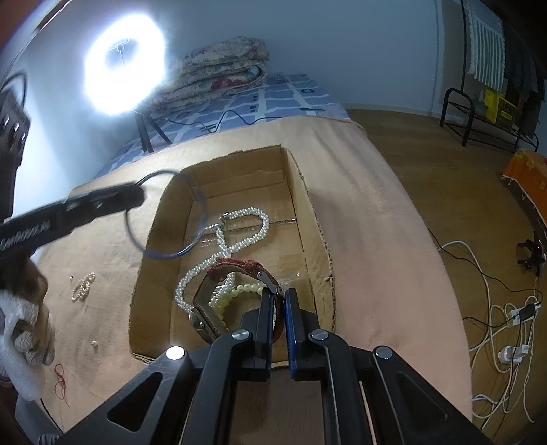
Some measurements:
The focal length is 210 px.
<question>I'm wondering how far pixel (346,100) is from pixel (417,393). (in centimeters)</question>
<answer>179.5 cm</answer>
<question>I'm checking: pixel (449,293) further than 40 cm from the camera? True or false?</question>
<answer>false</answer>
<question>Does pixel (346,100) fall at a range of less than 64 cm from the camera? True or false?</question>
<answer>false</answer>
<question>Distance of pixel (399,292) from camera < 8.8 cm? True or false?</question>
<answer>false</answer>
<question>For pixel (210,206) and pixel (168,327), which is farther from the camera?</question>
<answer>pixel (210,206)</answer>
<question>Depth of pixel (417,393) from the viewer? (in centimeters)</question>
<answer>4.2 cm</answer>
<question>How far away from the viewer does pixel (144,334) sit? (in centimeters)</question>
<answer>15.4 cm</answer>
